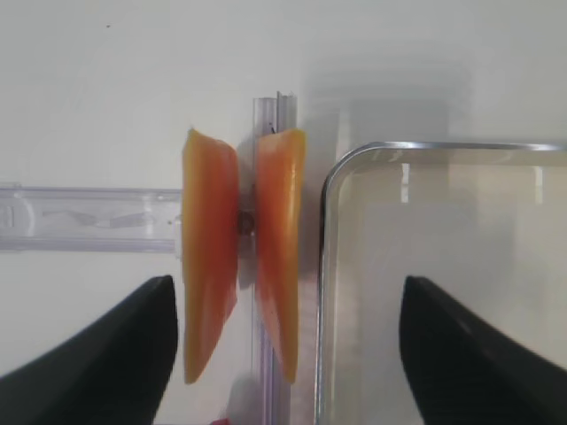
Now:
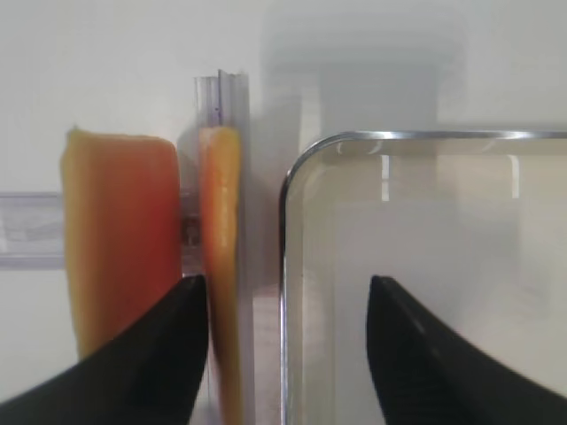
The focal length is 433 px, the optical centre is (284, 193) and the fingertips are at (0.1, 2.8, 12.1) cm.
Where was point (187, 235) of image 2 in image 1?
[242, 227]
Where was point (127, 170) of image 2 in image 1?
[216, 163]
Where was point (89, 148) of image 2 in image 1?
[200, 144]
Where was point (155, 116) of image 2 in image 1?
[220, 129]
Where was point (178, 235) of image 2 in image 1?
[236, 226]
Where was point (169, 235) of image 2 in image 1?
[231, 225]
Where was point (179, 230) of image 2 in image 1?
[236, 222]
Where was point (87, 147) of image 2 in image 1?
[199, 143]
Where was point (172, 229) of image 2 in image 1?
[232, 221]
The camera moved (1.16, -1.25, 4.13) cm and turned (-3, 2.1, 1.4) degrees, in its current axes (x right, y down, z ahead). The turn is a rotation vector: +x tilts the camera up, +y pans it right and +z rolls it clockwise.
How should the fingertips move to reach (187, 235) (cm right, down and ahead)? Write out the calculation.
In image 1: (242, 227)
Lens distortion: small
Corrected for the turn = (242, 227) rotated by (3, -2.1, -1.4) degrees = (227, 206)
Shift in x = 227 - 187 = 40 px
Pixels from centre = 227 - 284 = -57 px
Depth = (focal length * move right - pixels from centre * move ahead) / shift = (433 * 1.16 - (-57) * 4.13) / 40 = (502.28 - (-235.41)) / 40 = 737.69 / 40 = 18.4 cm
Right of the camera = (x - centre x) * depth / focal length = (187 - 284) * 18.4 / 433 = -4.1 cm
Down from the camera = (y - centre y) * depth / focal length = (235 - 193) * 18.4 / 433 = 1.8 cm
Offset = (right, down, depth) - fingertips = (-4.1, 1.8, 18.4) - (0.1, 2.8, 12.1) = (-4.2, -1.0, 6.3) cm
Would closing now pinch that exact spot? no
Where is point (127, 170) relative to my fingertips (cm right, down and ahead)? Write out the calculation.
In image 1: (216, 163)
Lens distortion: small
Corrected for the turn = (216, 163) rotated by (3, -2.1, -1.4) degrees = (198, 142)
Shift in x = 198 - 127 = 71 px
Pixels from centre = 198 - 284 = -86 px
Depth = (focal length * move right - pixels from centre * move ahead) / shift = (433 * 1.16 - (-86) * 4.13) / 71 = (502.28 - (-355.18)) / 71 = 857.46 / 71 = 12.1 cm
Right of the camera = (x - centre x) * depth / focal length = (127 - 284) * 12.1 / 433 = -4.4 cm
Down from the camera = (y - centre y) * depth / focal length = (170 - 193) * 12.1 / 433 = -0.6 cm
Offset = (right, down, depth) - fingertips = (-4.4, -0.6, 12.1) - (0.1, 2.8, 12.1) = (-4.5, -3.4, 0.0) cm
Would closing now pinch that exact spot? no
